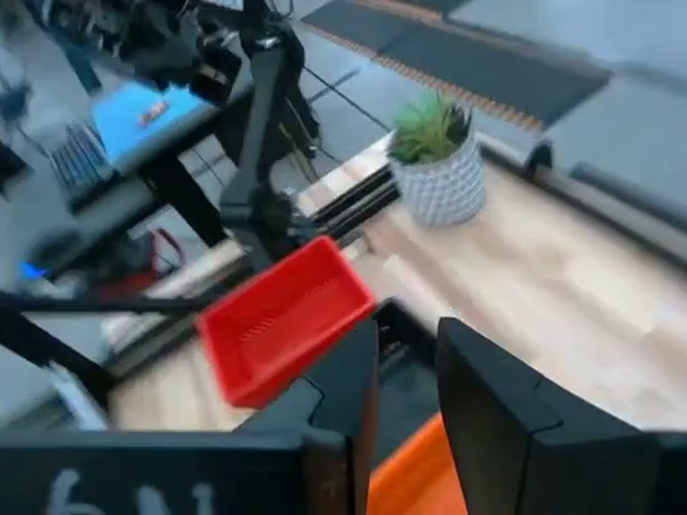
depth of the point at (650,376)
Answer in meters. No need to be exact. Number only.

0.48

How far is the point at (427,293) from me, looking through this camera in meters? No need to be exact. Number only.

0.66

What's the camera depth reading for the point at (507,451) in meters? No need to be exact. Number only.

0.07

Could you estimate how far the point at (508,445) is from the camera in meters? No need to be exact. Number only.

0.07

If I'm looking through this camera, how far away is the point at (590,190) in meters? No need to be exact. Number only.

0.65

How far into the scene is the point at (630,348), counting from the camera in meters? No need to be exact. Number only.

0.50

Could you estimate how far the point at (381,469) is from the camera in meters? No need to be exact. Number only.

0.31

